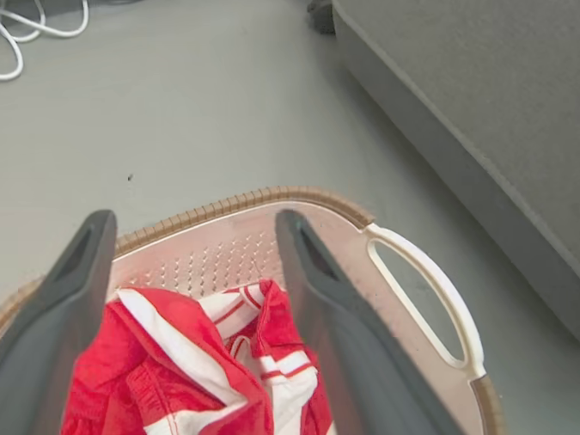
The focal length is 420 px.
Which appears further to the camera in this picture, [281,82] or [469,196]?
[281,82]

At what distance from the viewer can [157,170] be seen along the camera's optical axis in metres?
0.481

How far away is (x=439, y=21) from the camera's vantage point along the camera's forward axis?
0.407m

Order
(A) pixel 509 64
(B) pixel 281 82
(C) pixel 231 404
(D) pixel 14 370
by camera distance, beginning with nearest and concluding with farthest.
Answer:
(D) pixel 14 370
(C) pixel 231 404
(A) pixel 509 64
(B) pixel 281 82

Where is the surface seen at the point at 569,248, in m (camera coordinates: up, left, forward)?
(-0.024, -0.227, 0.389)

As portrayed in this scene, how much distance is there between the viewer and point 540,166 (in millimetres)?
382

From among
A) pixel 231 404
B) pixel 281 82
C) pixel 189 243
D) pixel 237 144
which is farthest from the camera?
pixel 281 82

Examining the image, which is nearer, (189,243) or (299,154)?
(189,243)

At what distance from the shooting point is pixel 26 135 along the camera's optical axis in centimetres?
45.8

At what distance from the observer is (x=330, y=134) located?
571 millimetres

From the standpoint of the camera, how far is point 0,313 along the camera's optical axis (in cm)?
23.6

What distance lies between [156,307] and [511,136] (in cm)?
32.8

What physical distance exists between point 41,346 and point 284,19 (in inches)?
27.38

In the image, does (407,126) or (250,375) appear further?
(407,126)

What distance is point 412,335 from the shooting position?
31.6 cm

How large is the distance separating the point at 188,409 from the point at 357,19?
44.0cm

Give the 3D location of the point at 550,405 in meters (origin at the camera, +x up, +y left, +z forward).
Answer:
(-0.184, -0.253, 0.466)

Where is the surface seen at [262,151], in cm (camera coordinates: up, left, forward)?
(8.4, 3.5, 53.2)

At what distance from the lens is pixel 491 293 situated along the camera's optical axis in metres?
0.510

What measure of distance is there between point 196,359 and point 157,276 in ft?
0.297

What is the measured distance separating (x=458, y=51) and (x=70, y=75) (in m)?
0.462

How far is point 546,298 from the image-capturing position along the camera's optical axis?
0.451 metres

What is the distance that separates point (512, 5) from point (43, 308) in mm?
401
